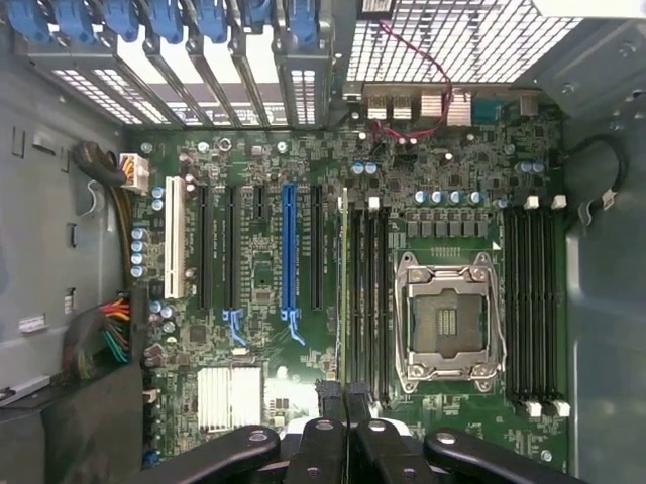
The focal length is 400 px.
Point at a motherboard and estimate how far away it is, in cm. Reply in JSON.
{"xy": [394, 264], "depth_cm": 29.1}
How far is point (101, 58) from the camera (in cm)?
19.0
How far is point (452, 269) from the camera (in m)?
0.290
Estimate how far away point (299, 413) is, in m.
0.288
